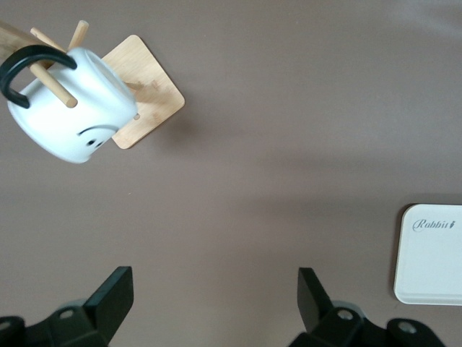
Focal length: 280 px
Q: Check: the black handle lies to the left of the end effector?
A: yes
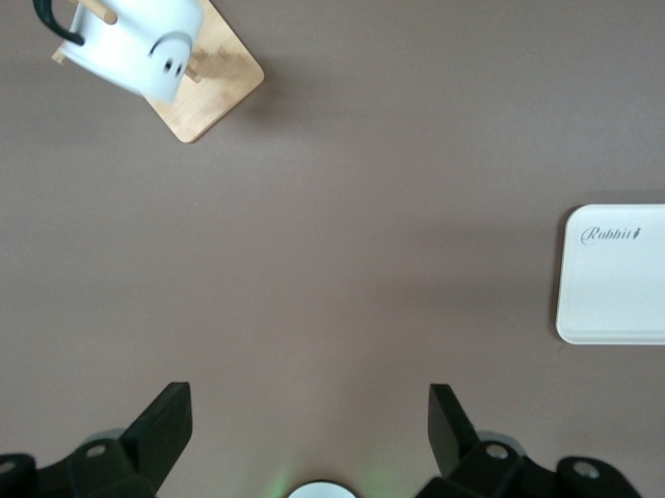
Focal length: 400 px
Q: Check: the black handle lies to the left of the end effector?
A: yes
